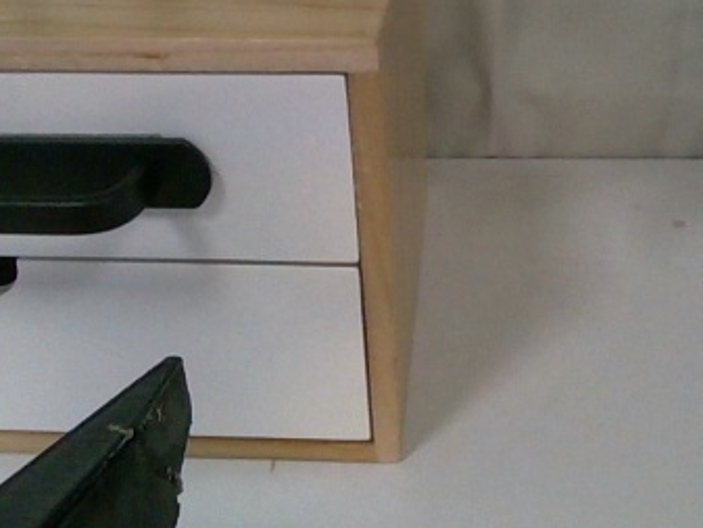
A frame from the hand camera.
How far from the camera would you say the spot at (59, 324) is in inches? 14 inches
depth of the spot at (63, 510)
Measure in inches. 3 inches
What's the depth of the spot at (272, 178) in this frame in inches? 12 inches
How far does the spot at (643, 109) lie from the point of view of this shot in inches? 23 inches
Is the spot at (261, 65) nearer the camera than the spot at (553, 322), or is it the reverse? the spot at (261, 65)
How far away from the viewer does the spot at (610, 351) sit in inches? 18 inches
Checking: how far is the spot at (63, 510) from the spot at (610, 351) in inches? 16 inches
